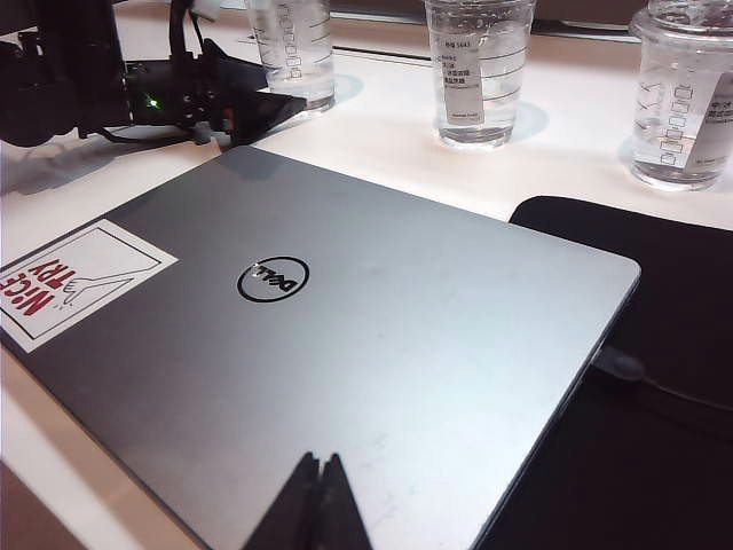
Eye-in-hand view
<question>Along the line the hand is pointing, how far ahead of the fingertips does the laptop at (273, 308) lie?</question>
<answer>15.4 centimeters</answer>
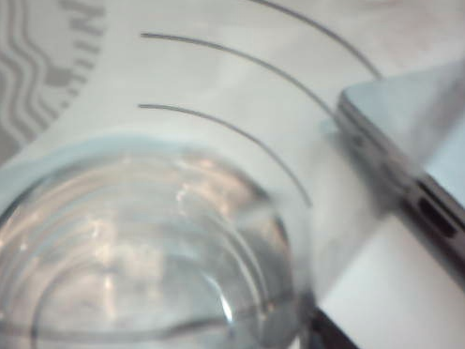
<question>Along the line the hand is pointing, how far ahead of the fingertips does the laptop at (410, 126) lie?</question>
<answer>7.7 centimeters</answer>
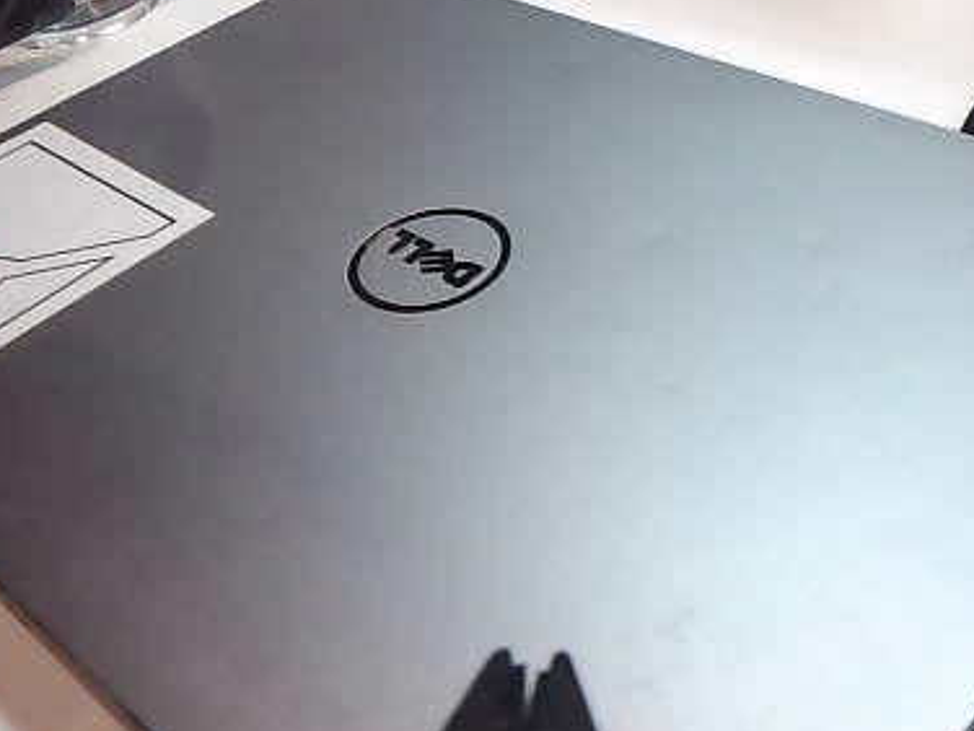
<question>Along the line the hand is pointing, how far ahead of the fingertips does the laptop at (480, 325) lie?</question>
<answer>15.3 centimeters</answer>
